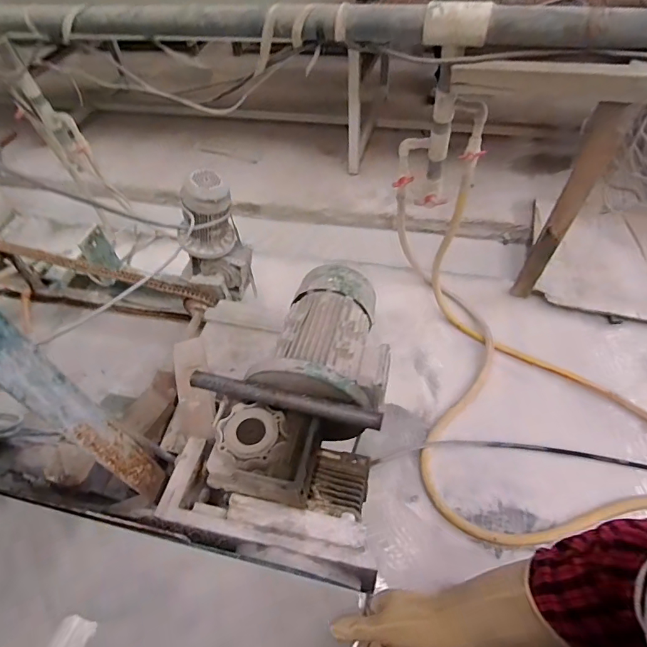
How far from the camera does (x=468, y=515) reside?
1222 mm

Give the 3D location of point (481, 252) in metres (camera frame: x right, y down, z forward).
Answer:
(0.669, -0.300, 1.844)

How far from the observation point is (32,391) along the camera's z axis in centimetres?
41.8

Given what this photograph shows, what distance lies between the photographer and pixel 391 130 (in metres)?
2.494

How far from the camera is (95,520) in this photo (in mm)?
551

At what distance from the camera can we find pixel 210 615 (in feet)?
1.590

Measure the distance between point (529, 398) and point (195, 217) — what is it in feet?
4.100

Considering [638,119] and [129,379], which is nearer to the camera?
[638,119]

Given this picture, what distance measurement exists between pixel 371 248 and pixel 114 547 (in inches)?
64.46

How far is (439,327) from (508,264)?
0.568 m

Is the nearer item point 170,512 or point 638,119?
point 170,512

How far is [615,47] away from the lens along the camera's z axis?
0.942 m

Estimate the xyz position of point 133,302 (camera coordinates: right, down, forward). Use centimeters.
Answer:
(-69.5, -7.7, 152.9)

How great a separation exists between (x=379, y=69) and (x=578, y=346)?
187.6 cm

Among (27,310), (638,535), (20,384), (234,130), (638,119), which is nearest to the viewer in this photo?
(638,535)

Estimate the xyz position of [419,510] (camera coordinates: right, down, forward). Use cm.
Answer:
(27.3, 53.4, 121.2)

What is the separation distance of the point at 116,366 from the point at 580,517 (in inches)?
61.22

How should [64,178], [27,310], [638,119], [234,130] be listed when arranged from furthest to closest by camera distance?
[234,130] > [64,178] > [27,310] > [638,119]

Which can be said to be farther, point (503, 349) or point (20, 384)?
point (503, 349)

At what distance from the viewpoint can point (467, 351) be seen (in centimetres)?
157.6

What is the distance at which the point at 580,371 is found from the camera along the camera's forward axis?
5.570ft

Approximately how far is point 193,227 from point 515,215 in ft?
4.828

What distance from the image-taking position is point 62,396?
455 mm
